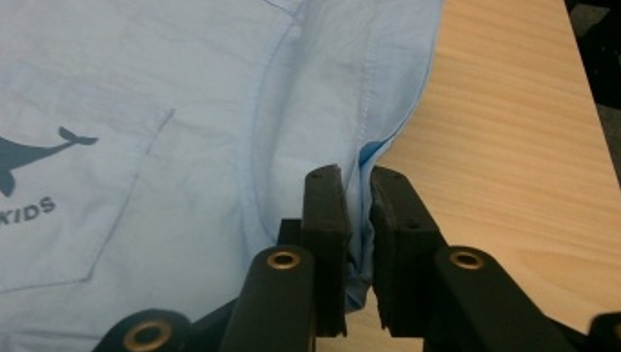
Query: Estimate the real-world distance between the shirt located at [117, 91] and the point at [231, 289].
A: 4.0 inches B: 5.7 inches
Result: A
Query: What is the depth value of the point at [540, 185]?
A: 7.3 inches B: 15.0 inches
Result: A
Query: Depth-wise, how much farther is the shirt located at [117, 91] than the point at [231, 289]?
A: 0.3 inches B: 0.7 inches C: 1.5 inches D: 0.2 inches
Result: C
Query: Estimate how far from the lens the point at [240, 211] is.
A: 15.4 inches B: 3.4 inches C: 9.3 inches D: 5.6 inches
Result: D
